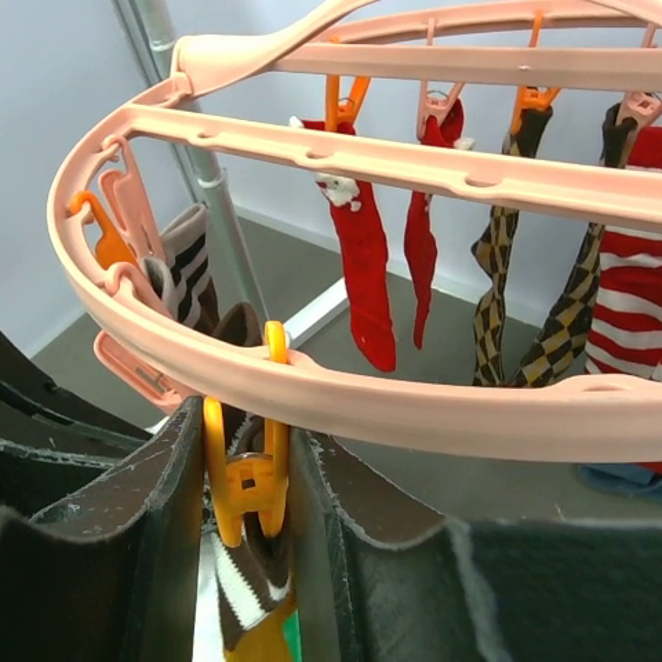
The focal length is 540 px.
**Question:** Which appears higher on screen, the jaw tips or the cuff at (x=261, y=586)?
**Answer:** the jaw tips

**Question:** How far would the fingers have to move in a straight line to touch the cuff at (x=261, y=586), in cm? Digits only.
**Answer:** 6.2

